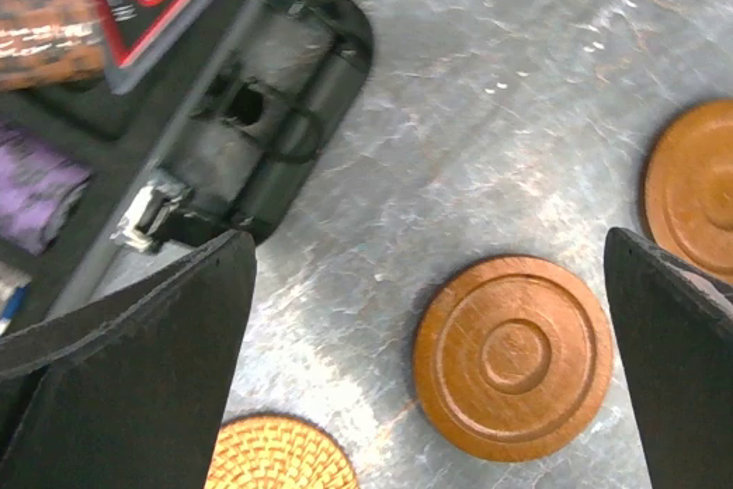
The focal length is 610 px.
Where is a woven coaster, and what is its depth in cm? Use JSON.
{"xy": [281, 463], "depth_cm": 30.5}
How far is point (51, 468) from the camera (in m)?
0.070
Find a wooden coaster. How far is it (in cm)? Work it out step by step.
Position in the image: (513, 361)
Edge pixels: (513, 256), (513, 461)
Span in the image = 461 − 256 = 205 px
True span ≈ 10.9 cm
Distance from the camera = focal length × true span ÷ span in the image = 610 × 10.9 ÷ 205 = 32.4 cm
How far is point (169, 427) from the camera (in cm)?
10.1
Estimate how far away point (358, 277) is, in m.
0.318
